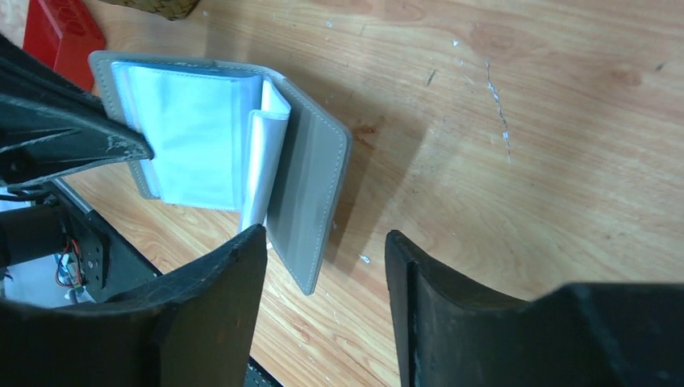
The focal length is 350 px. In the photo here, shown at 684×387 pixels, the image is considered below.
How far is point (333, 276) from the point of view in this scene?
0.21 metres

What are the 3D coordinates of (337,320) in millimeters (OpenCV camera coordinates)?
(-1, 82, 219)

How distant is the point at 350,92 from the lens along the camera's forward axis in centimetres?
18.4

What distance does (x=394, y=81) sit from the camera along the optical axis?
0.17m

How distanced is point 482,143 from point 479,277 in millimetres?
64

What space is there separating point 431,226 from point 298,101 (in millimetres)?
89

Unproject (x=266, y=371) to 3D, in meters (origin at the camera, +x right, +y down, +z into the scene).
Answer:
(-0.057, 0.143, 0.273)

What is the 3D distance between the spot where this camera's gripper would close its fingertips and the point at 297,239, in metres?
0.04

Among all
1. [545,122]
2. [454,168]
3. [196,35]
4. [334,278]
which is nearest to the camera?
[545,122]

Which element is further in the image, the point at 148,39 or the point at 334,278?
the point at 148,39

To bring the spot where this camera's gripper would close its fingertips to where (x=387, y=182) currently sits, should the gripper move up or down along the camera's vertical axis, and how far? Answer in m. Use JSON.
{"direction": "up", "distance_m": 0.023}

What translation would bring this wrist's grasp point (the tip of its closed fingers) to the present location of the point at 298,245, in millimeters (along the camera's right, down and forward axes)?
(-16, 11, 35)

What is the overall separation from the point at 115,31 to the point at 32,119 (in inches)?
6.40

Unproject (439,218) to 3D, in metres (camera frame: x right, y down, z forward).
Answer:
(0.050, 0.013, 0.170)

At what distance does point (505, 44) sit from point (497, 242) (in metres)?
0.09

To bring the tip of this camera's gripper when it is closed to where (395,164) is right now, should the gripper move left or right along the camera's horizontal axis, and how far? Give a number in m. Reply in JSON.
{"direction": "right", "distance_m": 0.035}

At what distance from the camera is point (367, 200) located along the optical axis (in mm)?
191

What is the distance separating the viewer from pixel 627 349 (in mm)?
31

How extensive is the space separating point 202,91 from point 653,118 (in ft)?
0.62

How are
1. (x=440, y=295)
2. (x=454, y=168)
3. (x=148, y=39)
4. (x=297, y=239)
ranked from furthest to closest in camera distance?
1. (x=148, y=39)
2. (x=297, y=239)
3. (x=454, y=168)
4. (x=440, y=295)

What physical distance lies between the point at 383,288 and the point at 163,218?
8.70 inches

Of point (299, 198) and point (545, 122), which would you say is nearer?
point (545, 122)

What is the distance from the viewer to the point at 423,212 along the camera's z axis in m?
0.17

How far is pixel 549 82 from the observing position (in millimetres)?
135

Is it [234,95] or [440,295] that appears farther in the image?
[234,95]

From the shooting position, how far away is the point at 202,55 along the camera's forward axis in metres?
0.24

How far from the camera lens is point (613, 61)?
0.12 m
